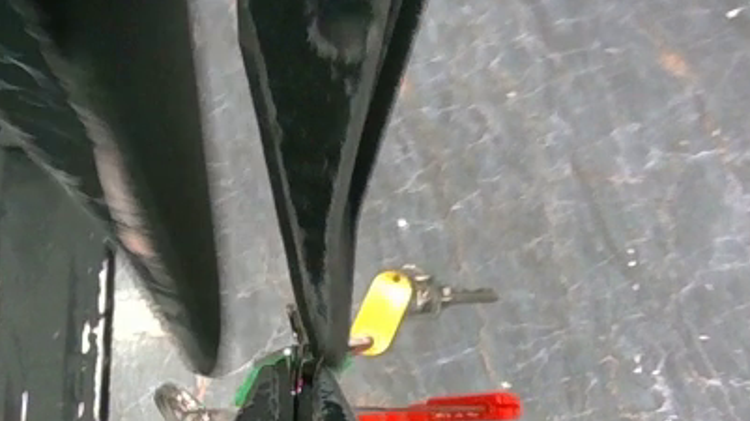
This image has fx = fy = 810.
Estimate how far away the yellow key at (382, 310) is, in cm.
44.9
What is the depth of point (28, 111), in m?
0.11
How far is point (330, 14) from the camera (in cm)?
9.5
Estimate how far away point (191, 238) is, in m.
0.15
